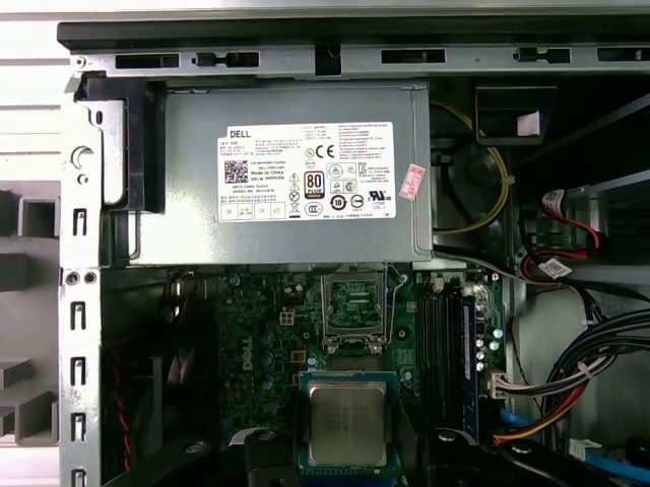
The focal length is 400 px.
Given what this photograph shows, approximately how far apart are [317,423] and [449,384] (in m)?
0.191

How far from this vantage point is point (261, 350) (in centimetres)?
31.6

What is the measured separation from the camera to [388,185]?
0.177 m

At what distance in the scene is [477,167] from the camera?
13.04 inches

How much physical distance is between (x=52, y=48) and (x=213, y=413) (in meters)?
0.331

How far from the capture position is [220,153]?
177mm

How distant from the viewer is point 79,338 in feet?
0.524

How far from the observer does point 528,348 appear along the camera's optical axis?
1.077 ft

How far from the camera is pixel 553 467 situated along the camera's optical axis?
0.095 meters

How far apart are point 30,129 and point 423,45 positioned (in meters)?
0.337

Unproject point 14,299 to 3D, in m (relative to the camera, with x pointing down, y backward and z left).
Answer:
(0.042, -0.326, 0.255)

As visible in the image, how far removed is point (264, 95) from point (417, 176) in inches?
3.01

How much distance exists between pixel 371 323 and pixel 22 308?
28.4cm

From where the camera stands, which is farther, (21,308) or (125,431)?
(21,308)

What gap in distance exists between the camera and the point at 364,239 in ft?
0.578

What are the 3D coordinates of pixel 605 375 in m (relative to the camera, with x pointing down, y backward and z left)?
(0.106, -0.329, -0.233)

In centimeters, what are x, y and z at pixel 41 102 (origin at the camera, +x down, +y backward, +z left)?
(-12.4, -33.7, 24.1)

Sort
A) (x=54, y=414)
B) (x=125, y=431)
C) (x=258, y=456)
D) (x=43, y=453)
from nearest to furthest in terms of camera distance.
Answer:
(x=258, y=456)
(x=125, y=431)
(x=54, y=414)
(x=43, y=453)

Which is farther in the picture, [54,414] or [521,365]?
[521,365]

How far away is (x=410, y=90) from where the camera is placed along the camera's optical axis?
7.01 inches

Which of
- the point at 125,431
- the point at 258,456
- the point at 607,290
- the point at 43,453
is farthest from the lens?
the point at 43,453

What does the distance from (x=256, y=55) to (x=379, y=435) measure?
0.161m
